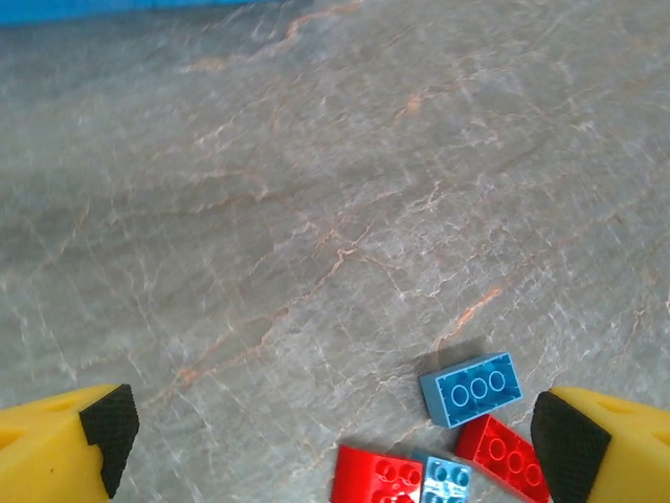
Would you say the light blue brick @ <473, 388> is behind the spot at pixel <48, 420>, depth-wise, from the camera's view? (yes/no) Yes
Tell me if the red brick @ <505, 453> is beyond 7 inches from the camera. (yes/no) Yes
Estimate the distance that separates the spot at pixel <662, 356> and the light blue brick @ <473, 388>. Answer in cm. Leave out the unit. 22.2
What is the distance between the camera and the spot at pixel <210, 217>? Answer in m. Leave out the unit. 0.261
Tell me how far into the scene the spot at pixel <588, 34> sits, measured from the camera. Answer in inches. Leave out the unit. 18.4
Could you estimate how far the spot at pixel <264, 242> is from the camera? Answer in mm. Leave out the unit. 268
